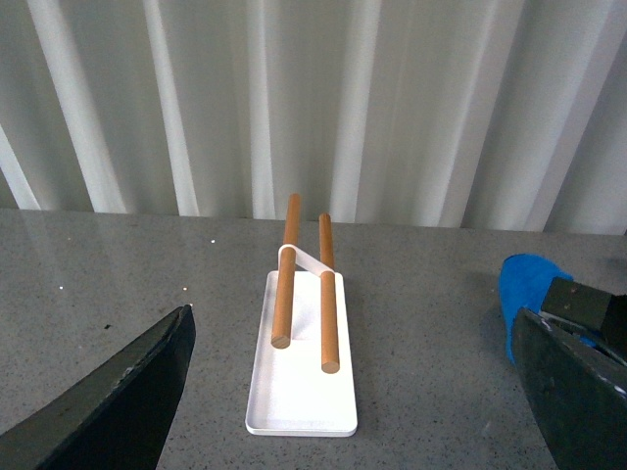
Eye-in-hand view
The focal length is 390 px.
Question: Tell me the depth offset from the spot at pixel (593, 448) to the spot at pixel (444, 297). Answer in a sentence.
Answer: Along the viewing axis, the spot at pixel (444, 297) lies beyond the spot at pixel (593, 448) by 48.0 cm.

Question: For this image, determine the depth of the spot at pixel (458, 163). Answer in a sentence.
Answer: From where the picture was taken, the spot at pixel (458, 163) is about 64.8 cm away.

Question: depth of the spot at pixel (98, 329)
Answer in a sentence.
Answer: The depth at the spot at pixel (98, 329) is 47.1 cm.

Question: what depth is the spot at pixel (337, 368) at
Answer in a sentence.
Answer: From where the picture was taken, the spot at pixel (337, 368) is about 29.0 cm away.

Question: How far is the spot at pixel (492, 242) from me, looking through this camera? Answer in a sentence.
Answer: The distance from the camera to the spot at pixel (492, 242) is 69.2 cm.

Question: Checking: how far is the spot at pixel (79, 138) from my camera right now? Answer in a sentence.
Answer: The z-distance from the camera to the spot at pixel (79, 138) is 63.8 cm.

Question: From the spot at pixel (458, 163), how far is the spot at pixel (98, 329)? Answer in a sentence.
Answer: Measured point to point, the spot at pixel (458, 163) and the spot at pixel (98, 329) are 58.2 cm apart.

